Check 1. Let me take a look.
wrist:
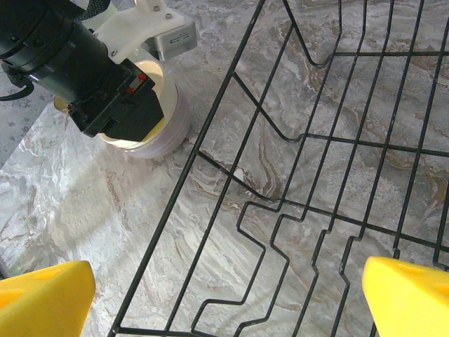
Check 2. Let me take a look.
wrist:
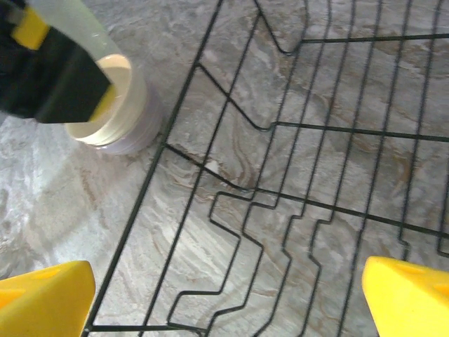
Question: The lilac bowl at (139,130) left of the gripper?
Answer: yes

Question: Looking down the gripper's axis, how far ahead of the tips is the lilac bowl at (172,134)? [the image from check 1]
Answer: 25.5 centimeters in the pointing direction.

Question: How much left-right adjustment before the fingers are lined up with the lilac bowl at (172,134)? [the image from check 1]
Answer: 6.6 centimeters to the left or so.

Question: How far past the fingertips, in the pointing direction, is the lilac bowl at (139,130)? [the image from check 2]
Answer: Close to 24.6 centimeters.

